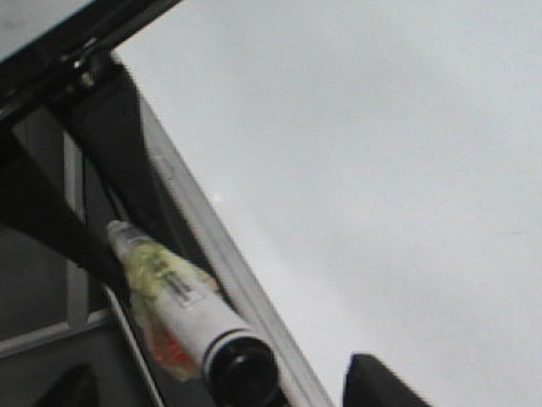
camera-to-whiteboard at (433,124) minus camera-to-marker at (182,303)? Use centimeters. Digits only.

22.4

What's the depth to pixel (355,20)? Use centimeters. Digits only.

41.5

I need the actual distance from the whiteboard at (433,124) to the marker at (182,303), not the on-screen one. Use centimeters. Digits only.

25.8

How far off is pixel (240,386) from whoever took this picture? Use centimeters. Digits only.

12.8

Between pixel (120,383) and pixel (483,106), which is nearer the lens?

pixel (483,106)

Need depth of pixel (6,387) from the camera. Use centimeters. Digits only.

114.9

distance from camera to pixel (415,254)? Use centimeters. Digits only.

35.0

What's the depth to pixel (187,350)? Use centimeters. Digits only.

13.8

